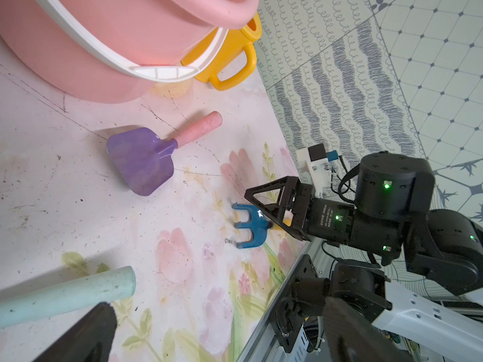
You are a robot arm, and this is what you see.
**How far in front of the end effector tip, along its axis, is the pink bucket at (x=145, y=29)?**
134 mm

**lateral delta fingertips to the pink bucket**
55 mm left

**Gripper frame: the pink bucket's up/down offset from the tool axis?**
112 mm up

